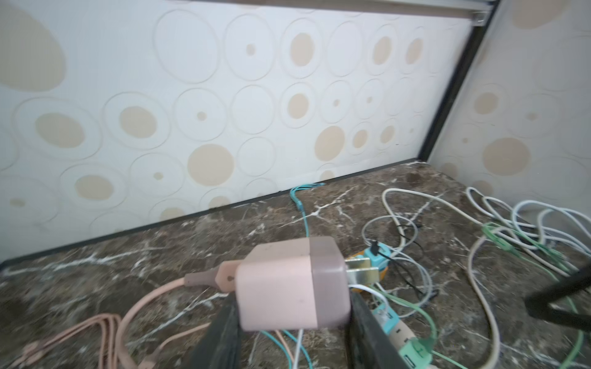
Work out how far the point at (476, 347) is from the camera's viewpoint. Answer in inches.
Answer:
12.3 in
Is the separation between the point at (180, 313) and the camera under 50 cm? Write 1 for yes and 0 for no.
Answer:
1
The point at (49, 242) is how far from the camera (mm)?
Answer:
425 mm
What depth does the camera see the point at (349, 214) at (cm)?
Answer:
52.2 cm
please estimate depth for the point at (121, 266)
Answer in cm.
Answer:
38.8 cm
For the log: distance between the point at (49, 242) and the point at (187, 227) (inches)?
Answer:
10.5 in
